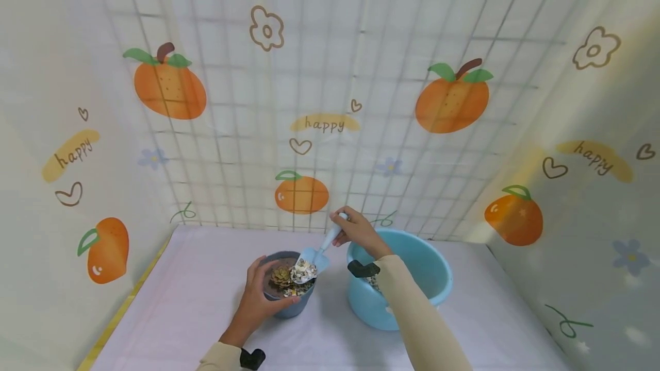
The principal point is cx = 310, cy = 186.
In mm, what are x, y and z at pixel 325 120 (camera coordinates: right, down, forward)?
(35, -168, 585)

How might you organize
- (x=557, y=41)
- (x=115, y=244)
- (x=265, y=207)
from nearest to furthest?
(x=557, y=41)
(x=115, y=244)
(x=265, y=207)

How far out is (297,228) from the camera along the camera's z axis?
85.0cm

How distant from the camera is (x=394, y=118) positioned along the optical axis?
575 millimetres

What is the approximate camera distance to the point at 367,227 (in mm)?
529

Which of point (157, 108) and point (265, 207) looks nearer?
point (157, 108)

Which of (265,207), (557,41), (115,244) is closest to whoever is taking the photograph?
(557,41)

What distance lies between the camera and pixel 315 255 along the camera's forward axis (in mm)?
576

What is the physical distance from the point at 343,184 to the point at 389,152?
0.518 feet

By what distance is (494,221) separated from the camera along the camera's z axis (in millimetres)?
760

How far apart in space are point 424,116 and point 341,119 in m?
0.182

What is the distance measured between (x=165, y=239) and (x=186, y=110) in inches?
17.74

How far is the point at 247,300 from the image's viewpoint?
0.506 m

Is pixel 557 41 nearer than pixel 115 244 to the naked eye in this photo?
Yes

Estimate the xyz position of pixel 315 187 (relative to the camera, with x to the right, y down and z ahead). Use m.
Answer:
(0.014, 0.005, 0.723)

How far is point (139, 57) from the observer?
0.516 metres

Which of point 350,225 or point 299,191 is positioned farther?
point 299,191

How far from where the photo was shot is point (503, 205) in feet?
2.375

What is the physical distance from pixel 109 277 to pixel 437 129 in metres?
0.827

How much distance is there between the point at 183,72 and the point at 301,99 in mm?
249

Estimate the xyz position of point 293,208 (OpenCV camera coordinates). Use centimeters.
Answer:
(-5.3, 7.7, 77.8)

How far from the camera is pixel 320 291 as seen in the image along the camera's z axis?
633 millimetres

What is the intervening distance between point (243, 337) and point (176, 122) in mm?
537
